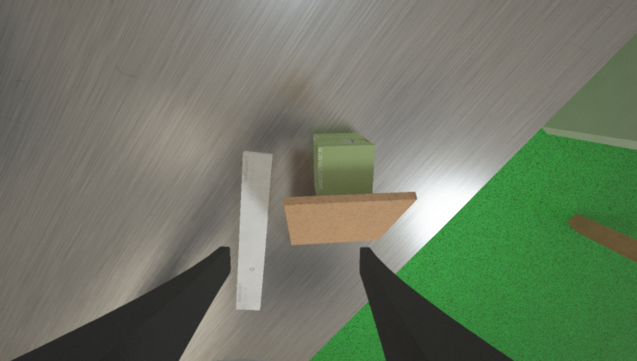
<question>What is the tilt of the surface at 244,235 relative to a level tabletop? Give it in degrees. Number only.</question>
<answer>0</answer>
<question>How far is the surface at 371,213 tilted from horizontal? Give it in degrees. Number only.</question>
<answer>43</answer>
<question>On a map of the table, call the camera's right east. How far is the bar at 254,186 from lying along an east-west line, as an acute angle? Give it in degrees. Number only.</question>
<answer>82</answer>
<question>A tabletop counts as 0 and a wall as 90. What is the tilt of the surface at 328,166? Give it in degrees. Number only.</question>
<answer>0</answer>
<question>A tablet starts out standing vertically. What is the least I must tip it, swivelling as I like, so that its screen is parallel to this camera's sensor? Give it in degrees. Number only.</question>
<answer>70</answer>
